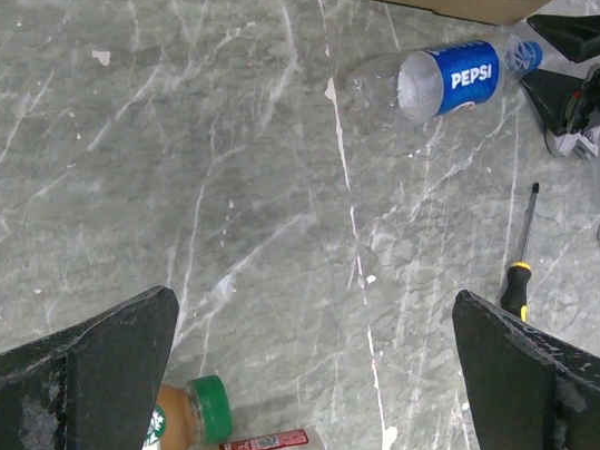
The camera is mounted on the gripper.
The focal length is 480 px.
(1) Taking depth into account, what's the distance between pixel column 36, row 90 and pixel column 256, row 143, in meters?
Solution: 0.151 meters
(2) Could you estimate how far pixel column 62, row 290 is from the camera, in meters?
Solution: 0.311 meters
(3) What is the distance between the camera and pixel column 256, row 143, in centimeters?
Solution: 38.0 centimeters
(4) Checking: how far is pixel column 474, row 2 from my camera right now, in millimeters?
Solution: 453 millimeters
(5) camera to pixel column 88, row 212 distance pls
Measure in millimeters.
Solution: 326 millimeters
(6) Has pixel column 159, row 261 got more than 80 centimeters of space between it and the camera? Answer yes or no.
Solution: No
